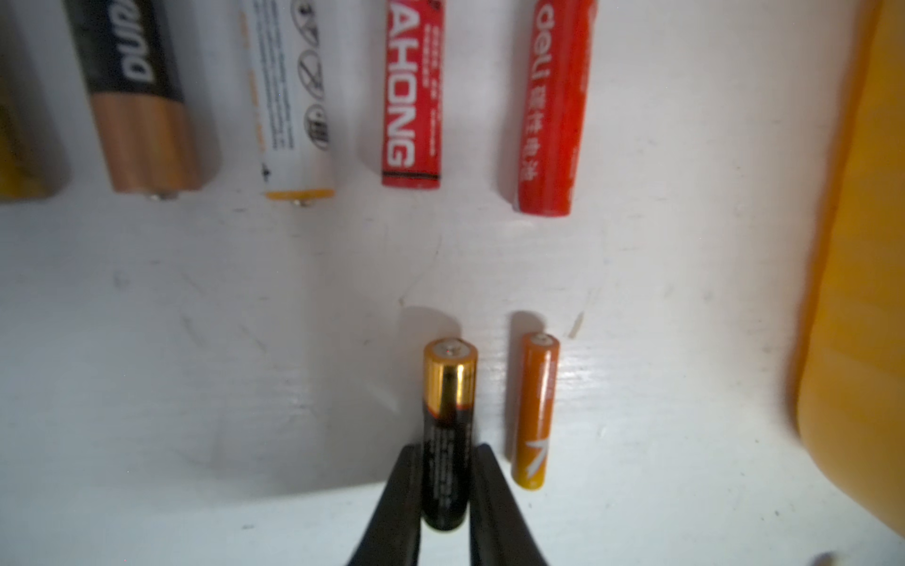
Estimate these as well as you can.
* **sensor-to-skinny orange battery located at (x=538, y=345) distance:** 8 cm.
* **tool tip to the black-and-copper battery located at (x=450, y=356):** 4 cm.
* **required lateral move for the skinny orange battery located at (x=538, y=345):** Right.
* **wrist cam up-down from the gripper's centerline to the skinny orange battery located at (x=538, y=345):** Up by 4 cm.
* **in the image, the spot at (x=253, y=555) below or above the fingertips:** Below.
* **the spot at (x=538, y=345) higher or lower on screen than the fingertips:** Higher.
